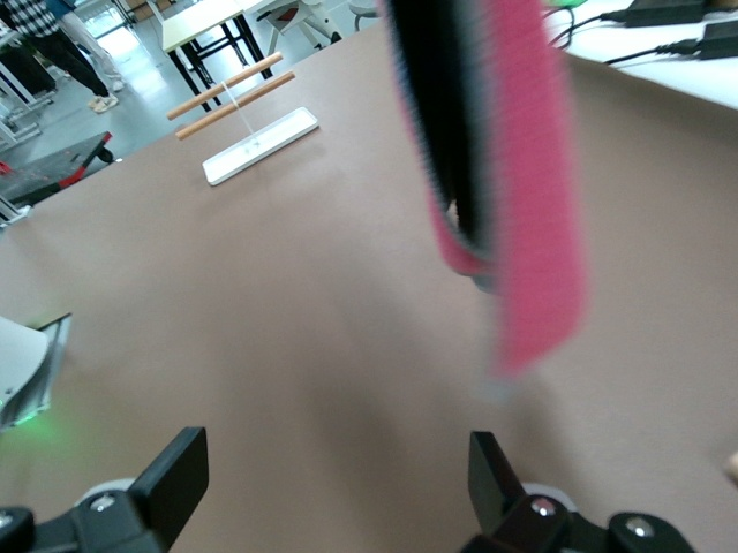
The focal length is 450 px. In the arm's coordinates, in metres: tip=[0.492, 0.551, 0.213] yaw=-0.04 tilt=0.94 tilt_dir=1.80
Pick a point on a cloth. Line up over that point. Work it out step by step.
Cloth: at (531, 209)
Going straight down, the gripper lands: below the image
Offset right in the image ~ 0.085 m
Offset up in the image ~ 0.057 m
Image right, in the arm's axes = (cos(yaw), sin(yaw)) = (cos(-0.04), sin(-0.04)) = (0.999, -0.040)
Image up, in the arm's axes = (-sin(yaw), cos(yaw)) = (0.040, 0.999)
Move = offset right * image right + offset up * image up = 0.085 * (0.999, -0.040) + 0.057 * (0.040, 0.999) = (0.087, 0.054) m
Goal = tip + move = (0.492, 0.551) + (0.087, 0.054) = (0.579, 0.605) m
Distance to move = sqrt(0.087**2 + 0.054**2) = 0.102 m
Lined up before the move (within 0.02 m)? 0.102 >= 0.02, so no
